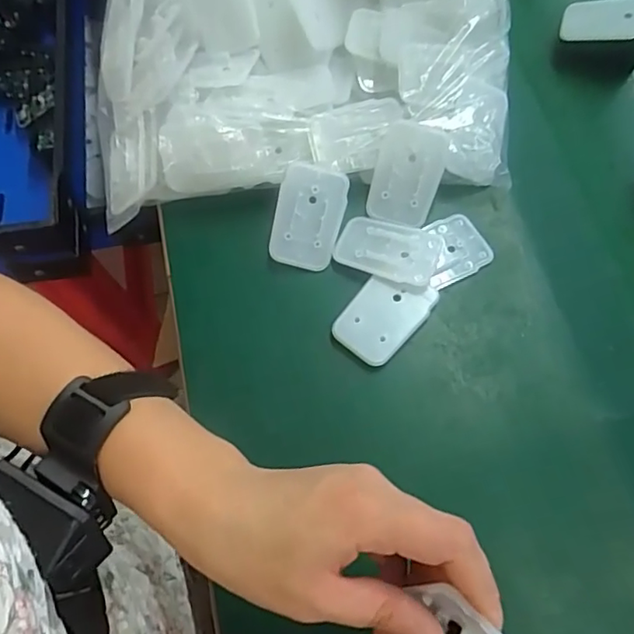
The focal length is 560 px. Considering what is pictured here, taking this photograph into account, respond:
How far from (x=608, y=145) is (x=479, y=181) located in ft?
0.373

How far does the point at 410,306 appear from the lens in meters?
0.363

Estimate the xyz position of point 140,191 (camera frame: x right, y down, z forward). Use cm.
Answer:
(-12.0, -8.5, 38.0)

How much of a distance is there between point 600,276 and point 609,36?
18.6cm

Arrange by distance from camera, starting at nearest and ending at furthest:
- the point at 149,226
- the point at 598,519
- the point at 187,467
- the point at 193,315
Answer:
the point at 187,467 → the point at 598,519 → the point at 193,315 → the point at 149,226

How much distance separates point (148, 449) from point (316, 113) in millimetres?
244

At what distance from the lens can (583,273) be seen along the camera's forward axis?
1.241 feet

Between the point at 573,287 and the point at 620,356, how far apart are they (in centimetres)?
5.2

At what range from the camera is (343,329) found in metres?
0.362

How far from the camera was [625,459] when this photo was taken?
0.338 metres

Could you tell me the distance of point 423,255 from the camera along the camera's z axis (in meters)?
0.374

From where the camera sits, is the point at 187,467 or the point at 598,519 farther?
the point at 598,519

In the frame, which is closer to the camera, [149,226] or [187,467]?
[187,467]

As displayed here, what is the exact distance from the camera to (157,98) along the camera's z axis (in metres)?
0.380

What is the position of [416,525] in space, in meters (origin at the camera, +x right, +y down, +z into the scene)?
(0.037, 0.079, 0.211)

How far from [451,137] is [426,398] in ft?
0.578

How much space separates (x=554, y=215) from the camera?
394 mm

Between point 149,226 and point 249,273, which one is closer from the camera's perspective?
point 249,273

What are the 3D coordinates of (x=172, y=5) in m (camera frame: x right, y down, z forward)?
(-0.094, -0.203, 0.365)

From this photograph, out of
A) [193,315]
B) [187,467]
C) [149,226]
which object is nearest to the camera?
[187,467]

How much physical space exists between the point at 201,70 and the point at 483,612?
37.5cm

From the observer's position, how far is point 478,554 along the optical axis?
0.208m

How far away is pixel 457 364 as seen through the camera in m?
0.354
